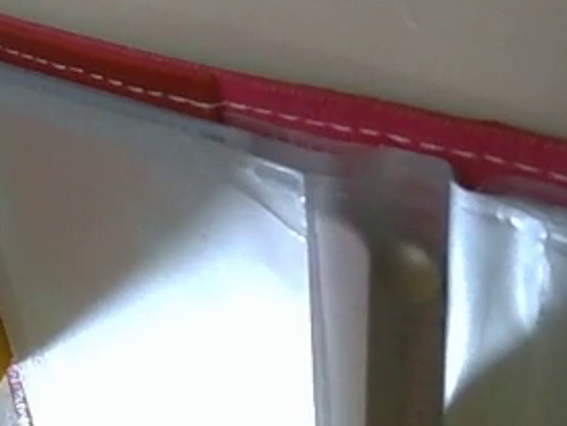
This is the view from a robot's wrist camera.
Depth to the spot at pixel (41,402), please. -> 14.2 centimeters
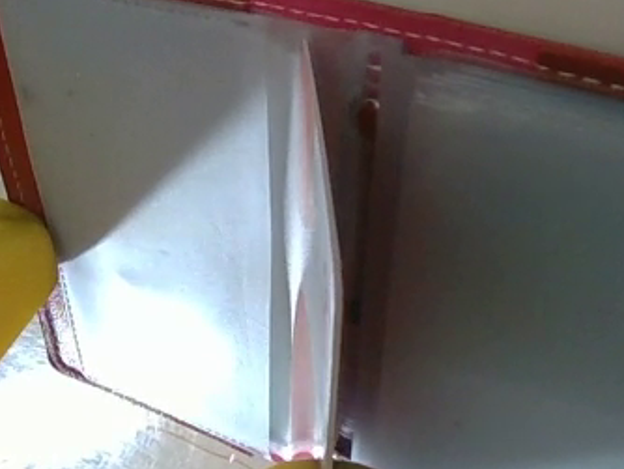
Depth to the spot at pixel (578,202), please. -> 9.4 centimeters
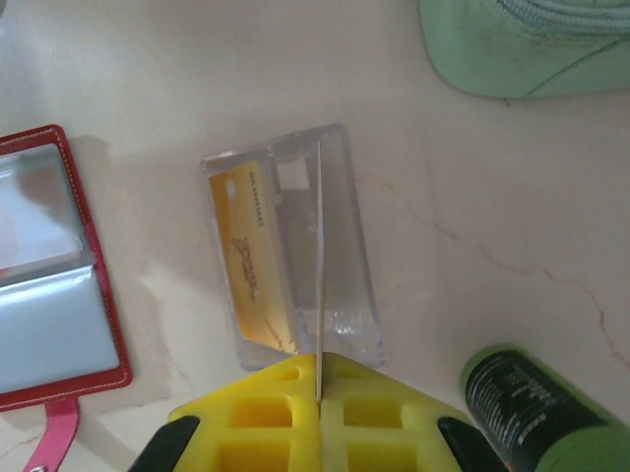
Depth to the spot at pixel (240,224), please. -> 19.8 centimeters
